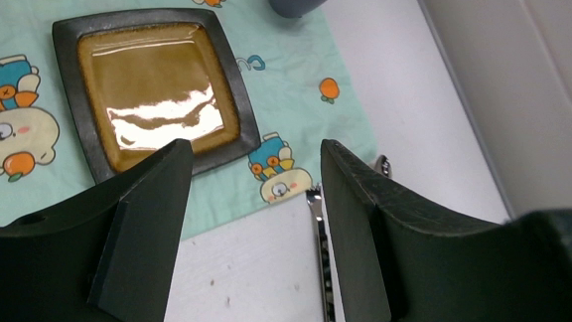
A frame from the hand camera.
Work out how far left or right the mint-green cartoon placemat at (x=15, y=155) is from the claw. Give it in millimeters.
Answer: Left 232 mm.
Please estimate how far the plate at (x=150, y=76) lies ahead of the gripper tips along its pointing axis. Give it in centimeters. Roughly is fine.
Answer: 23 cm.
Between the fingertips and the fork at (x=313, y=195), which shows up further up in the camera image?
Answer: The fingertips.
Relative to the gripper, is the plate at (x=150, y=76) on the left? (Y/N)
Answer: Y.
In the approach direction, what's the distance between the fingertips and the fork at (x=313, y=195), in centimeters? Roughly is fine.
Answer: 15 cm.
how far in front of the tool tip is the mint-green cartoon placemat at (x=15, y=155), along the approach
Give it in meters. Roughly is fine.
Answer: 0.11 m.
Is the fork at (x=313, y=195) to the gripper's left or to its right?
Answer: Right.
